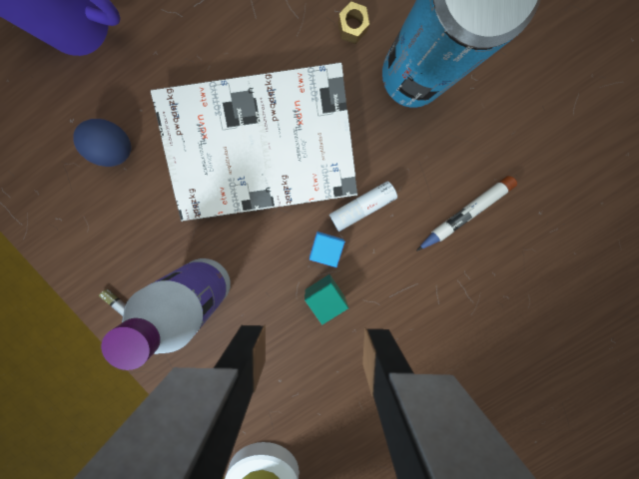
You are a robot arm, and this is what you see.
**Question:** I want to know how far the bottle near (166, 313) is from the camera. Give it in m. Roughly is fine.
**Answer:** 0.20

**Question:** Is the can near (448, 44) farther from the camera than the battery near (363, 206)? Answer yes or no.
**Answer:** No.

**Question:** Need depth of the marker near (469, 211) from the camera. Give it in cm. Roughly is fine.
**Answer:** 29

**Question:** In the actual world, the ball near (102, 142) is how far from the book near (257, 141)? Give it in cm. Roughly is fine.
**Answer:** 13

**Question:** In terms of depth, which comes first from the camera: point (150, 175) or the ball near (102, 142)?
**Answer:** ball near (102, 142)

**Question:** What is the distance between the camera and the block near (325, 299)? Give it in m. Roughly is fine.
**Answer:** 0.28

